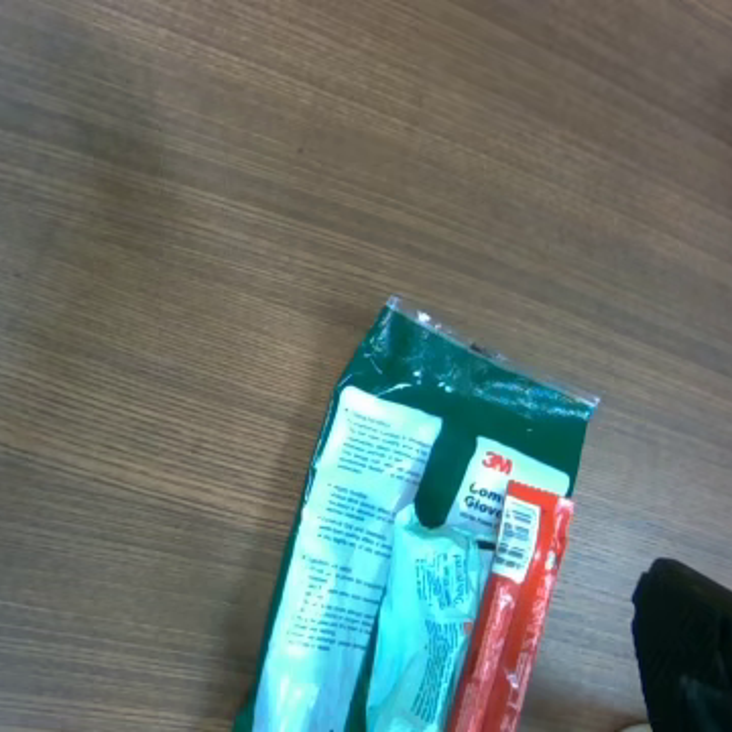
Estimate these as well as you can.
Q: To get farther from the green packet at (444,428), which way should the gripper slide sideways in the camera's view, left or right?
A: left
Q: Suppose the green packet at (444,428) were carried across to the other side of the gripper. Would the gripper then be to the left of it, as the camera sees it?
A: no
